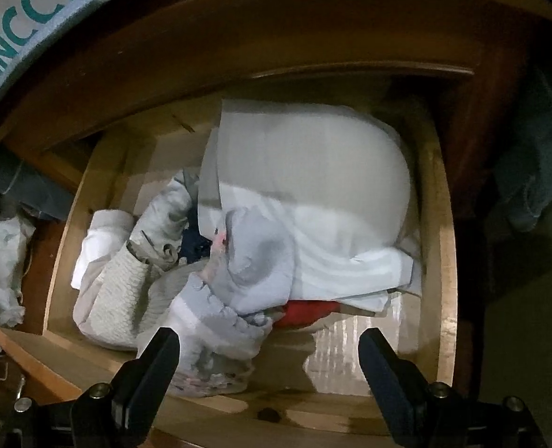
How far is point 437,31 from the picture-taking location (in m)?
0.093

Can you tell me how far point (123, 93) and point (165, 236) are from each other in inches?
5.72

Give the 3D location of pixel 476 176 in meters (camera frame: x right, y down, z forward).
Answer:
(0.161, -0.043, 0.193)

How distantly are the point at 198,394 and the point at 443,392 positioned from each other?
148mm

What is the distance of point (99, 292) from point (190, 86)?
0.195 m

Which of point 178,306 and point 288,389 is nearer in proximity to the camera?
point 178,306

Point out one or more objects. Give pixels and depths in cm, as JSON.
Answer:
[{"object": "open wooden drawer", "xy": [442, 265], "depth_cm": 15.5}, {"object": "grey garment", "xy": [256, 260], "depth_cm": 15.9}, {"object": "cream knit", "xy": [119, 298], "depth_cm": 21.0}]

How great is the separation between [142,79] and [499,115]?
213 mm

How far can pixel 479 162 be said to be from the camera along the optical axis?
6.95 inches

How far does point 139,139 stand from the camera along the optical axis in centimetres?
37.6

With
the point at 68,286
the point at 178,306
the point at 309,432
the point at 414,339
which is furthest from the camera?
the point at 68,286

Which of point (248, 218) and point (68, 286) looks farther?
point (68, 286)

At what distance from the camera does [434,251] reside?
17.5 cm

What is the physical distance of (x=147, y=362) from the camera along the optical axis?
8.1 centimetres

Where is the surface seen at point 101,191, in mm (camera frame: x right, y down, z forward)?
(-220, -46, 320)

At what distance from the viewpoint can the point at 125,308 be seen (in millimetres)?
207

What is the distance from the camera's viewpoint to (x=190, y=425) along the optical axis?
0.391 feet

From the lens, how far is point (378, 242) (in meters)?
0.198
